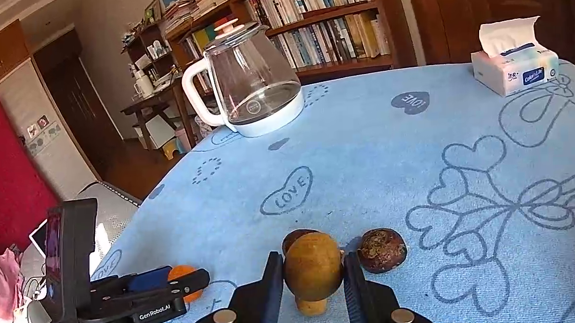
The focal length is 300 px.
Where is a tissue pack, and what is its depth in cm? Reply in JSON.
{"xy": [513, 61], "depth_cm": 32.0}
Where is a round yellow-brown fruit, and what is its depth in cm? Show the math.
Location: (312, 262)
Edges: (284, 266), (341, 266)
Span in the image = 341 - 284 = 57 px
Actual span ≈ 2.2 cm
Depth = focal length × actual span / span in the image = 300 × 2.2 / 57 = 11.6 cm
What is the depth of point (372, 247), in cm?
22.5
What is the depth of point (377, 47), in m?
1.184
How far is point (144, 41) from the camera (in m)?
2.160
